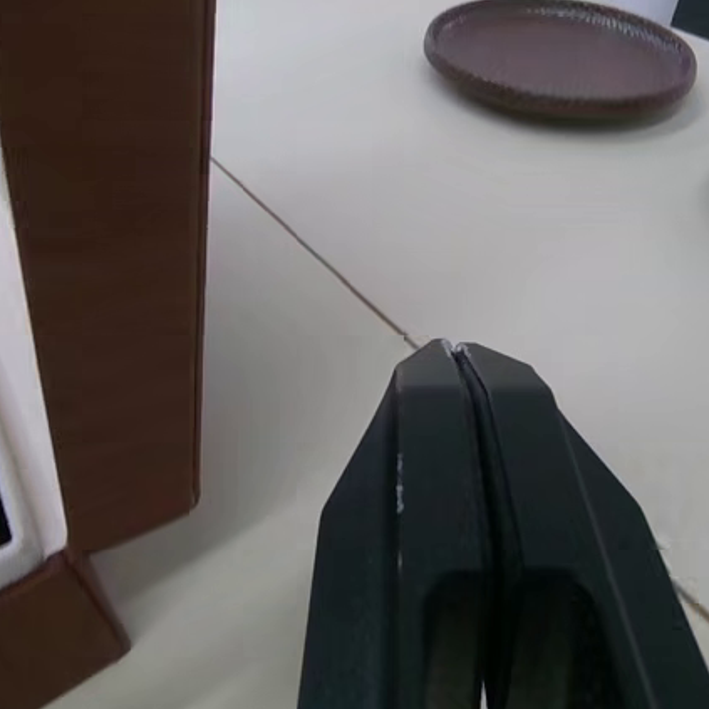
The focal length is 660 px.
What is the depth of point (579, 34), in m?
0.449
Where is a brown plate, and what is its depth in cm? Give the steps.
Pixel: (491, 39)
Edge pixels: (424, 46), (694, 71)
Apparent size = sqrt((694 - 424)**2 + (71 - 46)**2) = 271 px
Physical size ~ 16.4 cm
Depth = focal length * physical size / apparent size = 660 * 16.4 / 271 = 39.9 cm
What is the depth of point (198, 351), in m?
0.125
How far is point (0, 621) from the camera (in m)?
0.124
